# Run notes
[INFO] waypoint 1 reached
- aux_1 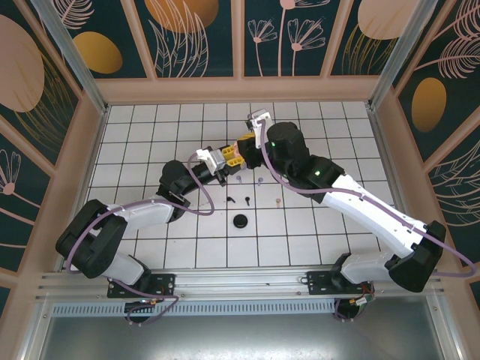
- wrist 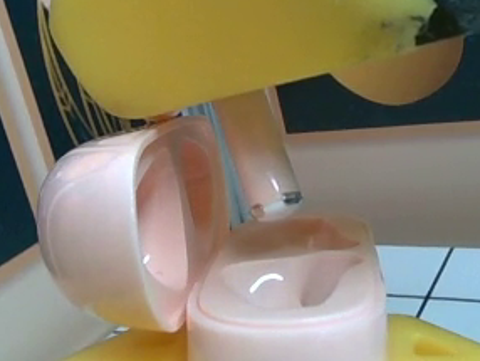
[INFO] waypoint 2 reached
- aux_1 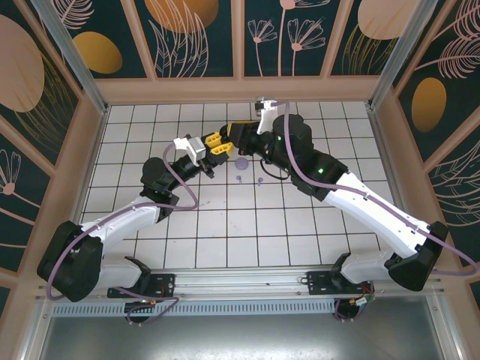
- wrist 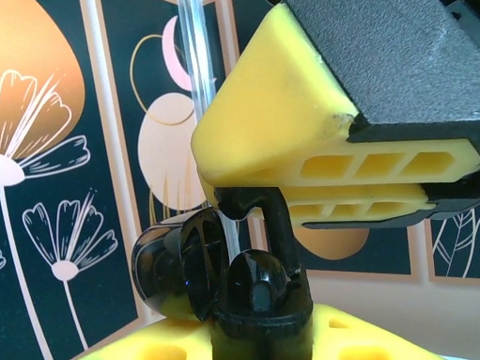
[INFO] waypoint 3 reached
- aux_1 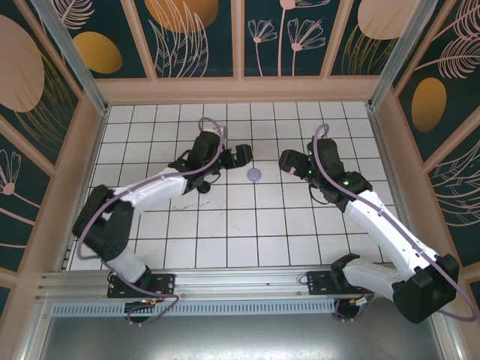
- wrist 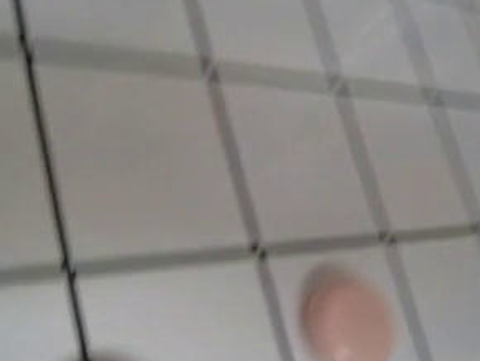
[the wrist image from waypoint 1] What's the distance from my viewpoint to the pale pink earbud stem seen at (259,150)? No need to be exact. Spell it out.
Eight centimetres.

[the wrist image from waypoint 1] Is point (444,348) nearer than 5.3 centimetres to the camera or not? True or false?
False.

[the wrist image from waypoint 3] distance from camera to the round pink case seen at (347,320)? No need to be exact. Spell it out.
Thirty-one centimetres.

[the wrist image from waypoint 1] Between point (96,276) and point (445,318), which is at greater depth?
Point (445,318).

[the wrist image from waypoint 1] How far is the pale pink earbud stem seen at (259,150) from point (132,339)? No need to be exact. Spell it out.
Three centimetres.

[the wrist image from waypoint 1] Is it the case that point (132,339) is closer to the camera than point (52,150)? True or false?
True.

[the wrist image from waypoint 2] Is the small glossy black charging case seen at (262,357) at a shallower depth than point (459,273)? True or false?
True.

